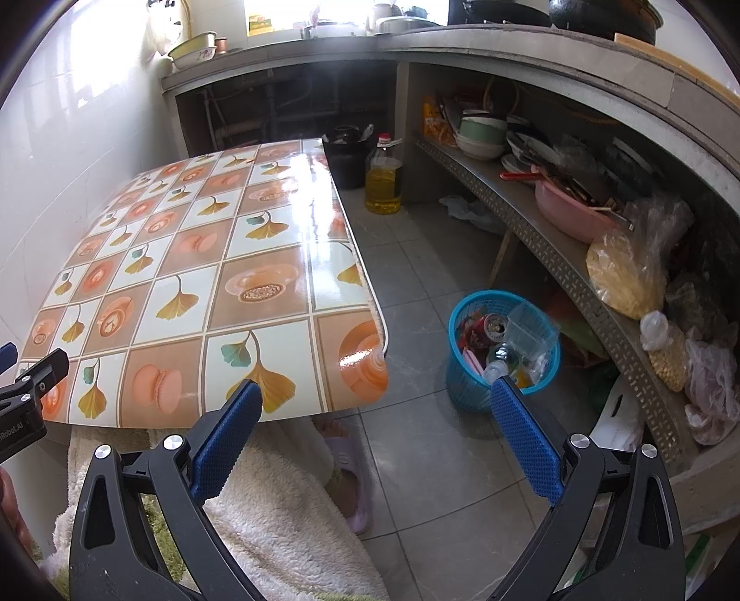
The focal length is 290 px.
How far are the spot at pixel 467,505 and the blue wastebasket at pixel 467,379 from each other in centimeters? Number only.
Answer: 30.2
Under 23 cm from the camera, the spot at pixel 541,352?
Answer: Nope.
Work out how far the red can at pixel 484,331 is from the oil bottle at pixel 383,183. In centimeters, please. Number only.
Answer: 81.8
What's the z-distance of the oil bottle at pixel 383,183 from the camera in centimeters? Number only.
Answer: 110.3
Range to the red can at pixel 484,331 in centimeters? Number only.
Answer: 53.2
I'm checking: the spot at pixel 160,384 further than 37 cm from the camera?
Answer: Nope.
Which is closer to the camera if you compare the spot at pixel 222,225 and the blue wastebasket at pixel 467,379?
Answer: spot at pixel 222,225
